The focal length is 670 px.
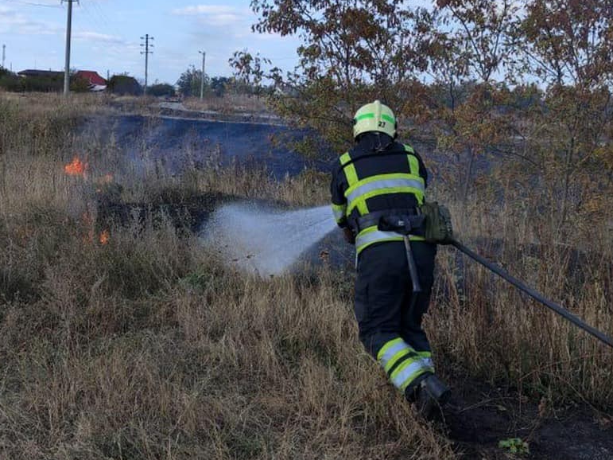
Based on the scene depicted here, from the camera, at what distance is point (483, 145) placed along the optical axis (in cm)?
654

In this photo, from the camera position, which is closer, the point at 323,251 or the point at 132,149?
the point at 323,251

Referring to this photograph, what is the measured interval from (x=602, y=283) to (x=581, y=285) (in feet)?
1.08

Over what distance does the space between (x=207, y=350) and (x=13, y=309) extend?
4.74ft

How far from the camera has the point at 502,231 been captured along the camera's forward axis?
208 inches

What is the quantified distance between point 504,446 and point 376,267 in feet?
3.51

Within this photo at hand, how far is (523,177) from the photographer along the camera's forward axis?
6.78 meters

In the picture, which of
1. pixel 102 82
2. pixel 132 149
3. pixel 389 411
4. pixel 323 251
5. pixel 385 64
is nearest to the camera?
pixel 389 411

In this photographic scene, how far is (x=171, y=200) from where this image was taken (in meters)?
8.66

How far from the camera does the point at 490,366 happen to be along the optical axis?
4.31 meters

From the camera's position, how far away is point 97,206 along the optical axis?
7.56 metres

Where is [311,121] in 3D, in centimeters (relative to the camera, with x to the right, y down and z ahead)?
(5, -115, 710)

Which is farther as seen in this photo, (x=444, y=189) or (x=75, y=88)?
(x=75, y=88)

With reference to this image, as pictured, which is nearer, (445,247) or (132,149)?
(445,247)

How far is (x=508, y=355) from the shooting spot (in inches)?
170

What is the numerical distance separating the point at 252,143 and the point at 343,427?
44.2 ft

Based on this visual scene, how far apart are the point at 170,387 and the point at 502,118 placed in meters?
4.21

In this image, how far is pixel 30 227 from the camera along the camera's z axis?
6.63 m

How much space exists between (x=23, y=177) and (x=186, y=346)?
4.99 m

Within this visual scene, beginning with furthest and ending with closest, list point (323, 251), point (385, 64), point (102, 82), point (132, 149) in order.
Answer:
1. point (102, 82)
2. point (132, 149)
3. point (385, 64)
4. point (323, 251)

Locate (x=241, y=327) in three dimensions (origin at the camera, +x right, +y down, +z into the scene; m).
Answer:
(-0.45, 0.66, 4.58)

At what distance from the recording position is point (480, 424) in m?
3.70

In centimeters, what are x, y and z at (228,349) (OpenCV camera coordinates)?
(-50, 76, 426)
